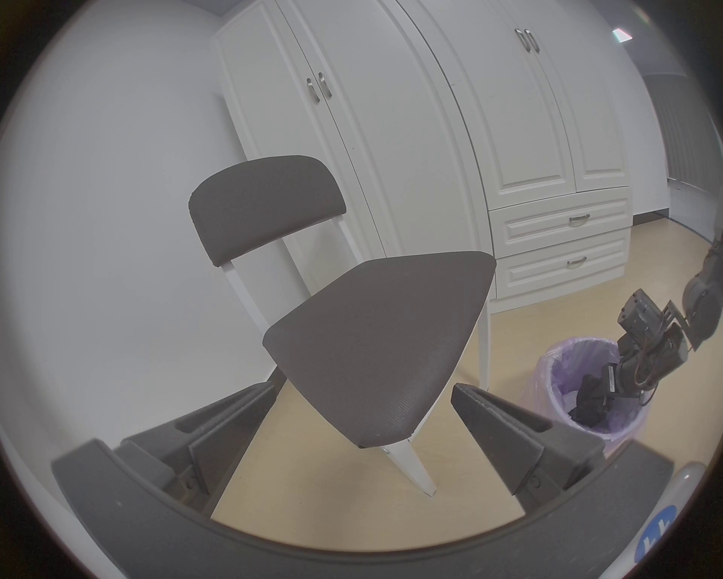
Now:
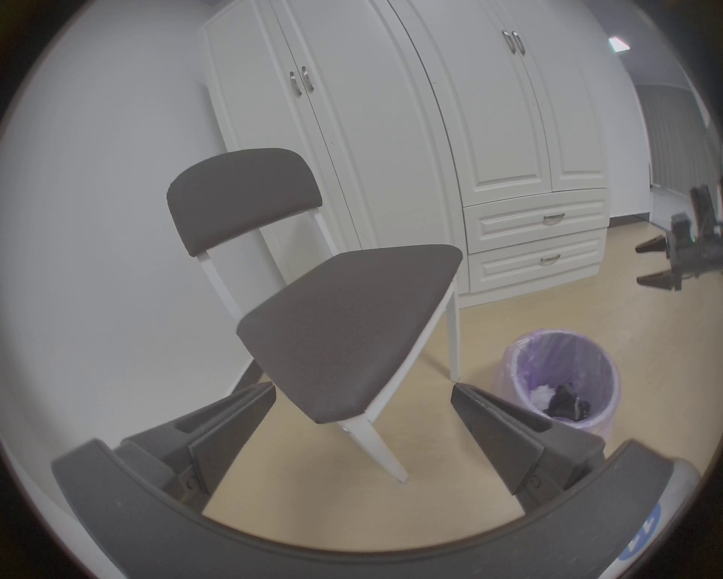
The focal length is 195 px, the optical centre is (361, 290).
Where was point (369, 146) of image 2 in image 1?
[391, 151]
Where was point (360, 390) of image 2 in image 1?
[407, 413]
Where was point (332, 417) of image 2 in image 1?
[377, 442]
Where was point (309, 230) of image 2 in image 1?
[333, 237]
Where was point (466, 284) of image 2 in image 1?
[493, 289]
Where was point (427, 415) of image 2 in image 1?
[455, 426]
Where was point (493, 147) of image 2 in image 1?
[516, 147]
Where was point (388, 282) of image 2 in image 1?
[423, 293]
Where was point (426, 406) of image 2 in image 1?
[454, 417]
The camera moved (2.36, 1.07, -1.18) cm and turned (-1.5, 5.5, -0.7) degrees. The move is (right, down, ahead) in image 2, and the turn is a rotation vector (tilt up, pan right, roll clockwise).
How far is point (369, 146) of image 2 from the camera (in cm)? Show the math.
In image 1: (391, 151)
Lens distortion: too large to triangulate
Estimated depth ~ 56.1 cm
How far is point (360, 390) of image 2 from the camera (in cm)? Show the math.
In image 1: (407, 413)
Lens distortion: too large to triangulate
Estimated depth ~ 16.2 cm
